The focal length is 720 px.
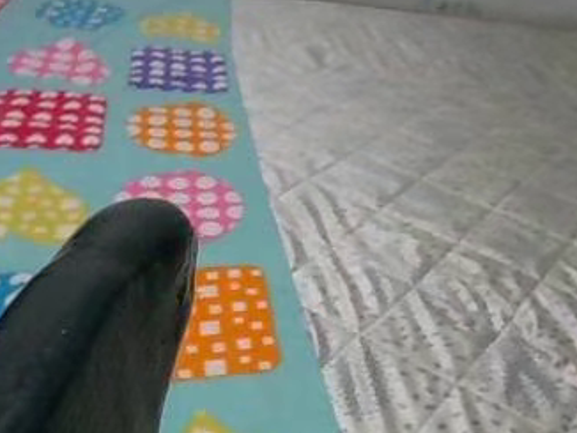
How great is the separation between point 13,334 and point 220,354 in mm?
534

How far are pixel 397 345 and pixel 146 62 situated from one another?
591 mm

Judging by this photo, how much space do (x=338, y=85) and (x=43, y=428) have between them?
1.028 m

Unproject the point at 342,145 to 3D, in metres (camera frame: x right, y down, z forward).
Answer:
(0.069, -0.089, 0.909)

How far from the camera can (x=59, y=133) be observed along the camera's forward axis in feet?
2.783

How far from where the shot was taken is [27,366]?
2.64 inches

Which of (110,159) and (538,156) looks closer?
(110,159)

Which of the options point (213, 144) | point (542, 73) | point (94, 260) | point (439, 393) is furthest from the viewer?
point (542, 73)

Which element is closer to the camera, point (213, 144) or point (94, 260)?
point (94, 260)

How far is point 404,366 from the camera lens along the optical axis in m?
0.601

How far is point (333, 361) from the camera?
59.8 cm

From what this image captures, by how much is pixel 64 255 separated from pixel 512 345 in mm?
603

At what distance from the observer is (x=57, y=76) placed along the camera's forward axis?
950mm

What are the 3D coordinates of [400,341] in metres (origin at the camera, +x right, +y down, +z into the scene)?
(0.099, 0.110, 0.625)

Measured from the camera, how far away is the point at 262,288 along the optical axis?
2.193 ft

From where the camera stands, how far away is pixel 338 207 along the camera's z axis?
31.15 inches

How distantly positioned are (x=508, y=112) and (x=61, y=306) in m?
1.074

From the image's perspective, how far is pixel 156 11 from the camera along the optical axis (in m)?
1.179

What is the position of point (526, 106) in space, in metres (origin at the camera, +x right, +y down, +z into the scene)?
(0.373, -0.172, 1.096)

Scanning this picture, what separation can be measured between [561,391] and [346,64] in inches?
26.85

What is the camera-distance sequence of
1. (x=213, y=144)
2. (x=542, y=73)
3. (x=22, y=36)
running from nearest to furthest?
(x=213, y=144), (x=22, y=36), (x=542, y=73)

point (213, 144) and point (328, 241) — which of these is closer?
point (328, 241)

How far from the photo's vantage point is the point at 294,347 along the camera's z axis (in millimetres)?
608
